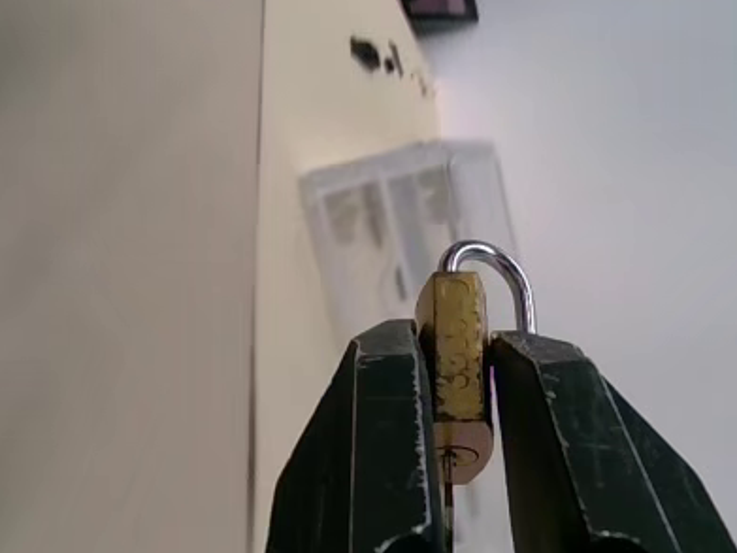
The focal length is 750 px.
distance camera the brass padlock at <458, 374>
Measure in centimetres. 9.2 cm.
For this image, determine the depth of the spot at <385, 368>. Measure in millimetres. 81 mm.
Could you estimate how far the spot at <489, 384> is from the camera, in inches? 3.7 in.
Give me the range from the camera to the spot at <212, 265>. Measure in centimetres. 29.3 cm.
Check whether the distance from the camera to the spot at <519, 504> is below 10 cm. Yes.
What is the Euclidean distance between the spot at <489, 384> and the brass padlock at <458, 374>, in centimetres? 0.4 cm.
